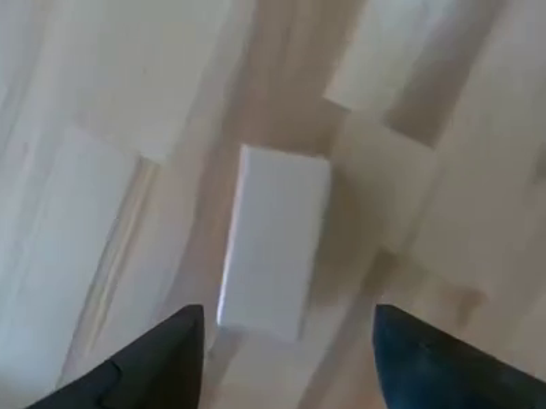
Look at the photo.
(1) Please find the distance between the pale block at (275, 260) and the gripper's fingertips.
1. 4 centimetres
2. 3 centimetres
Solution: 1
